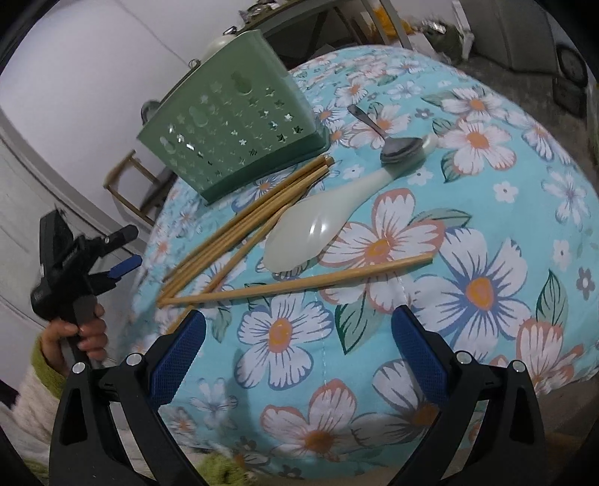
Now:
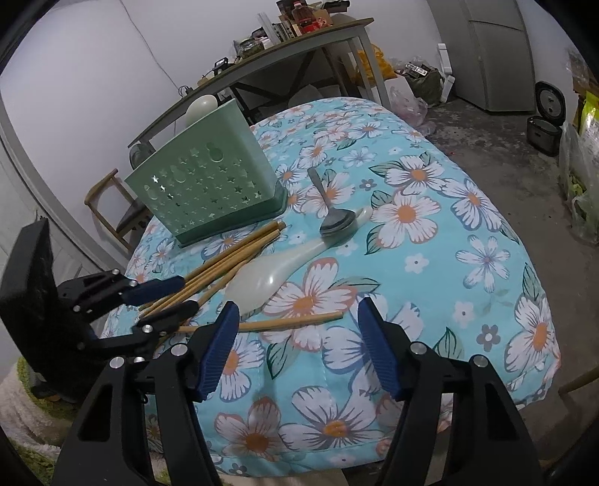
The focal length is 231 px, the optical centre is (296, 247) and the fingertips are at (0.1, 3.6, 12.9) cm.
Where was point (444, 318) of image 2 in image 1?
[546, 258]
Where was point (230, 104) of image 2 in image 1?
[254, 32]
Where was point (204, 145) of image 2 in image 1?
[228, 77]
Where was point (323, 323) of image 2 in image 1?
[408, 272]
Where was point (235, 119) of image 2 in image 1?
[262, 45]
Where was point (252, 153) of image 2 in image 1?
[286, 82]
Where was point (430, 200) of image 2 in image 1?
[498, 128]
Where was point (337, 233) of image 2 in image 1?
[403, 161]
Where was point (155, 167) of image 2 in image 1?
[170, 114]
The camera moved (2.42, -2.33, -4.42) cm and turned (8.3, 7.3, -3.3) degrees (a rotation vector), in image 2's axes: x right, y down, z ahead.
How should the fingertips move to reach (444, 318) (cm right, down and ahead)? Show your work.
Match in image 1: (546, 258)
Lens distortion: too large to triangulate
Depth by eye ≈ 12.3 cm
Right of the camera ≈ 9.7 cm
Down from the camera ≈ 4.6 cm
Offset = (right, down, depth) - fingertips = (9.7, 4.6, 12.3) - (0.1, 3.6, 12.9) = (9.6, 1.0, -0.6) cm
Between the fingers? no
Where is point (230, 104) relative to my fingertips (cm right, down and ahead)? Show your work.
Match in image 1: (254, 32)
Lens distortion: too large to triangulate
Depth by eye ≈ 20.0 cm
Right of the camera ≈ -7.0 cm
Down from the camera ≈ -15.1 cm
Offset = (right, down, depth) - fingertips = (-7.0, -15.1, 20.0) - (0.1, 3.6, 12.9) = (-7.1, -18.7, 7.1) cm
Between the fingers? no
